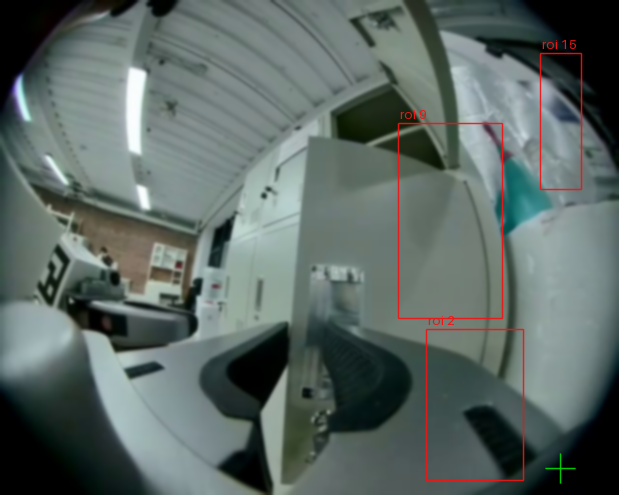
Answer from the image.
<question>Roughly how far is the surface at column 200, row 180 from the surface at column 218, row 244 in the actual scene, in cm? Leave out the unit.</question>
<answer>166</answer>
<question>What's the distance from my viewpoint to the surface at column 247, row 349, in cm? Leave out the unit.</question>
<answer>6</answer>
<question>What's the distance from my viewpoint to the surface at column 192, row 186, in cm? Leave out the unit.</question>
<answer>238</answer>
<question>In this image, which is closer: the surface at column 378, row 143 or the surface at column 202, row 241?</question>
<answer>surface at column 378, row 143</answer>
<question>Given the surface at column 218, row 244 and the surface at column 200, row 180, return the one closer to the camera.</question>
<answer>surface at column 200, row 180</answer>
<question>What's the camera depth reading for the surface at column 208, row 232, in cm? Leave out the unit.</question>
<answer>372</answer>
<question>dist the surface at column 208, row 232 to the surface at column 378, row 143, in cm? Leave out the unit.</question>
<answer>455</answer>
